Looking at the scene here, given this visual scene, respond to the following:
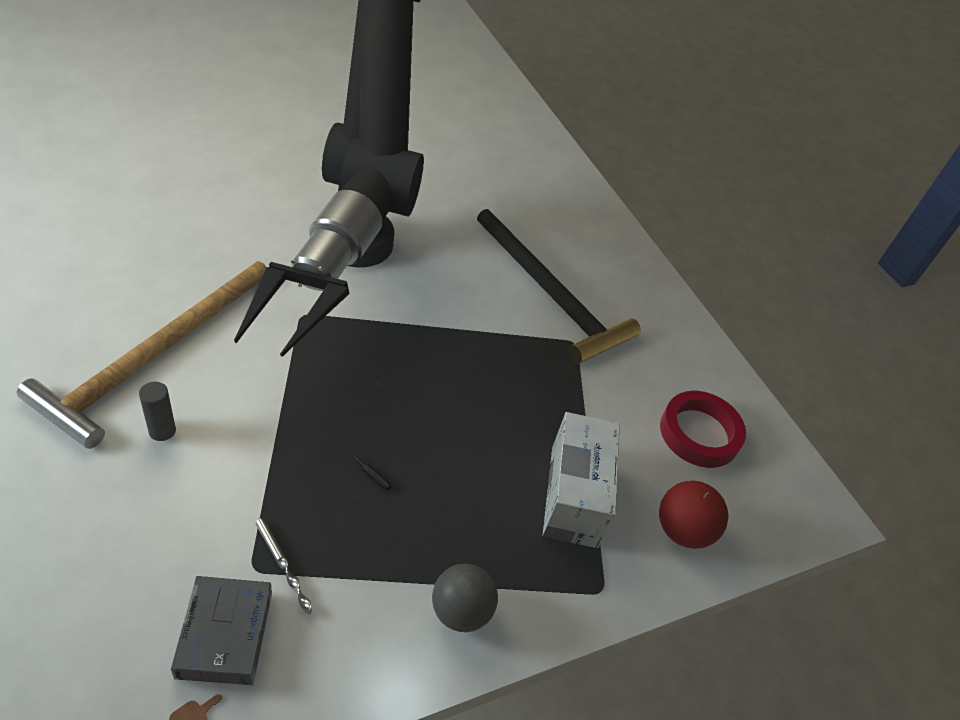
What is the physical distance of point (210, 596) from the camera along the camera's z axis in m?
0.792

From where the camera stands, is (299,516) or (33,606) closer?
(33,606)

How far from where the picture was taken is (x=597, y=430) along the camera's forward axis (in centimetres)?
93.8

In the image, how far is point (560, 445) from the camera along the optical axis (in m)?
0.933

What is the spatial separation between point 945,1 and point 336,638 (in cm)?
521.6

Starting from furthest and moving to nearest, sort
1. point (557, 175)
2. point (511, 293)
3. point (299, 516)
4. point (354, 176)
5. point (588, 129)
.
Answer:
point (588, 129) → point (557, 175) → point (511, 293) → point (354, 176) → point (299, 516)

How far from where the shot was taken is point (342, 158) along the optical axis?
3.436ft

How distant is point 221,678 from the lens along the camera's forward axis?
0.757 meters

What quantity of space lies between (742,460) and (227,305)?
2.280 feet

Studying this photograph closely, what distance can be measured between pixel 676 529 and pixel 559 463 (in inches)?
5.84

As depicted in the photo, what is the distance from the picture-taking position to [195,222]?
117.5cm

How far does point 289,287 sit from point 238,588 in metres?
0.454

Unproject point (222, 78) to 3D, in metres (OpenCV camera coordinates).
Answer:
(-0.450, -0.492, 1.425)

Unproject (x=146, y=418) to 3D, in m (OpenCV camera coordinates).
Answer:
(-0.368, 0.065, 0.900)

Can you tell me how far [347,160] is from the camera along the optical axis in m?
0.977

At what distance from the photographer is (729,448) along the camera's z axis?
101.8 centimetres

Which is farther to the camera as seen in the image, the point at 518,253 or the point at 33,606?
the point at 518,253

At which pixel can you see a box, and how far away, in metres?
(222, 631), 0.771 metres
